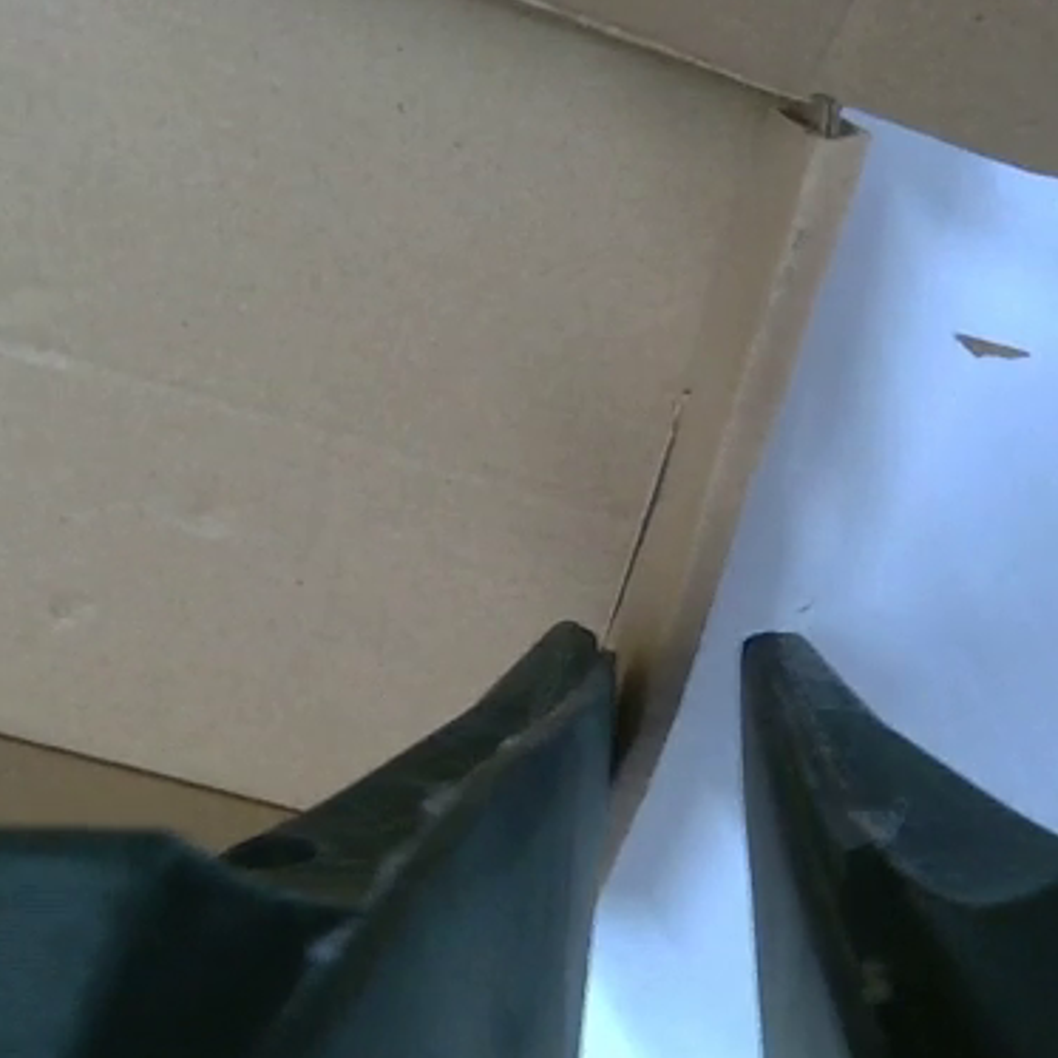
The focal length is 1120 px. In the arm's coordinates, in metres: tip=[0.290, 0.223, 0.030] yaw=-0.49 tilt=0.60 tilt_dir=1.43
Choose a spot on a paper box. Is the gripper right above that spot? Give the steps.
Paper box: at (319, 225)
Spot straight below the gripper: (674, 647)
Offset right in the image ≈ -0.050 m
Offset up in the image ≈ 0.053 m
Image right, in the arm's axes = (cos(yaw), sin(yaw)) = (cos(-0.49), sin(-0.49)) = (0.882, -0.471)
Image up, in the arm's axes = (-sin(yaw), cos(yaw)) = (0.471, 0.882)
Move = offset right × image right + offset up × image up = -0.050 × (0.882, -0.471) + 0.053 × (0.471, 0.882) = (-0.019, 0.070) m
New position = tip + move = (0.290, 0.223) + (-0.019, 0.070) = (0.271, 0.293) m
Distance to move = √((-0.019)² + 0.070²) = 0.073 m
Lined up (within 0.02 m)? 0.073 ≥ 0.02, so no
